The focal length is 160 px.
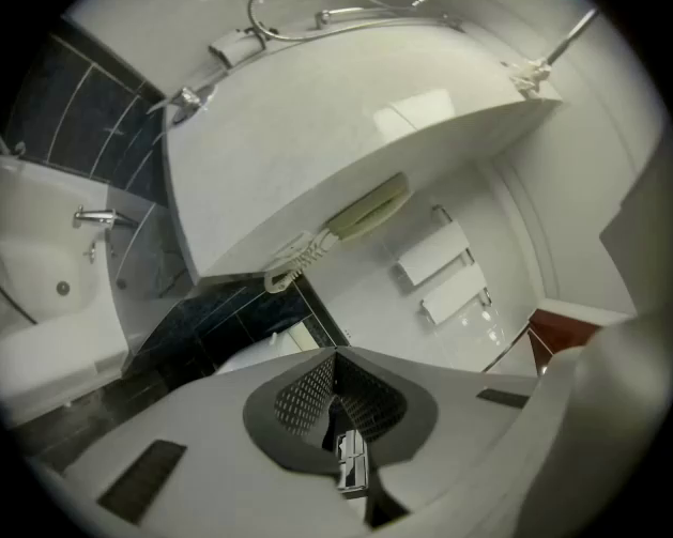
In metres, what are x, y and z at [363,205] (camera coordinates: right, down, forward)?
(0.059, -0.139, 0.338)

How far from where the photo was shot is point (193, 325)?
2.781ft

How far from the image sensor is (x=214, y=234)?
8.08 inches

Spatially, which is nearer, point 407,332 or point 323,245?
point 323,245

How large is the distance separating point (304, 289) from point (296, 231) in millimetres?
519

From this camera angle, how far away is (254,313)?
81.2cm

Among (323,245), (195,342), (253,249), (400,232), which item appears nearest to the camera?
(253,249)

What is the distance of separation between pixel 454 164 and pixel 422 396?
890 millimetres

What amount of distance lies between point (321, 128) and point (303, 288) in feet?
2.24

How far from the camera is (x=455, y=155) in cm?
41.9

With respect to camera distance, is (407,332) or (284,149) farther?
(407,332)

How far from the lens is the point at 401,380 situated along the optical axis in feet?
0.21

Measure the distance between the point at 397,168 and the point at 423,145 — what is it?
6.8 centimetres

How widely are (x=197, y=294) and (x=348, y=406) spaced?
12.63 inches

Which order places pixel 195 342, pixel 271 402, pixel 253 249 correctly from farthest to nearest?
pixel 195 342 > pixel 253 249 > pixel 271 402

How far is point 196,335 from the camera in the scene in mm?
849

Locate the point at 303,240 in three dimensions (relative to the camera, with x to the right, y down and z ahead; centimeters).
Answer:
(-7.4, -6.5, 35.4)

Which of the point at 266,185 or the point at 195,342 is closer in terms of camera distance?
the point at 266,185

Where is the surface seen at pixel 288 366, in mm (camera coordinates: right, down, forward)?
(-27, 55, 82)

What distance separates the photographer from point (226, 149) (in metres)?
0.20

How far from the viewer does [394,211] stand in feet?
1.15

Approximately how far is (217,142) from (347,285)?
0.69 metres

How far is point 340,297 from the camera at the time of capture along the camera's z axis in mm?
774
